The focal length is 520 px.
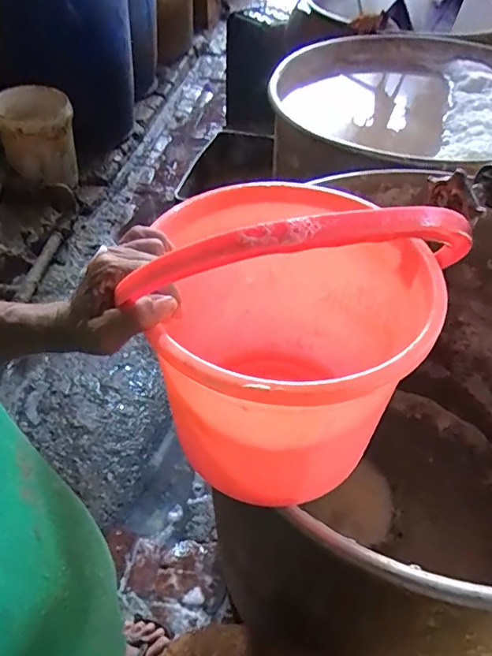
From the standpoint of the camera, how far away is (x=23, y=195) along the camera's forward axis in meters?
2.372

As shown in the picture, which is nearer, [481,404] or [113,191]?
[481,404]

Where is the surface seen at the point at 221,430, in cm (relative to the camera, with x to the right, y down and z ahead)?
(-2.2, 9.1, 45.7)

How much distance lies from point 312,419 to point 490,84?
4.965 ft

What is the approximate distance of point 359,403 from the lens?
1.347 feet

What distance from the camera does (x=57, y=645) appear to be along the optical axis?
1.007 feet

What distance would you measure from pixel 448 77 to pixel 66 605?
1.805 metres

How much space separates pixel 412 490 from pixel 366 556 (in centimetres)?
93.9

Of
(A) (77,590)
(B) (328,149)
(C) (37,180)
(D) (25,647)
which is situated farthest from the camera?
(C) (37,180)

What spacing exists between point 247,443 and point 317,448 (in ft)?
0.200

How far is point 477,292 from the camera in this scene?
48.19 inches

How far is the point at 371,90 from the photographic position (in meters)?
2.484

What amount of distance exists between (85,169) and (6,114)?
49.8cm

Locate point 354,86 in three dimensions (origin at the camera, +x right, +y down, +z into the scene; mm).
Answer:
(550, -1226, 2615)

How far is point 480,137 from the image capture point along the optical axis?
1328 mm

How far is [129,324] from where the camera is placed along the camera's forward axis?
39.9cm

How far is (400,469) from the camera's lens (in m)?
1.440

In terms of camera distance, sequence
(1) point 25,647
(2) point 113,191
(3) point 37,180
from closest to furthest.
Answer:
(1) point 25,647 → (3) point 37,180 → (2) point 113,191

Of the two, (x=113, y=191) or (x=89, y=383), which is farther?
(x=113, y=191)

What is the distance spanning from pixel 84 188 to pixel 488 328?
2.076 meters

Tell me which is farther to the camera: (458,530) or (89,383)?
(89,383)

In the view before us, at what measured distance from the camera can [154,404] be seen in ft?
5.522

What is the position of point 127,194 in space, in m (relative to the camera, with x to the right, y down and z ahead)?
(-0.614, -0.691, 2.667)
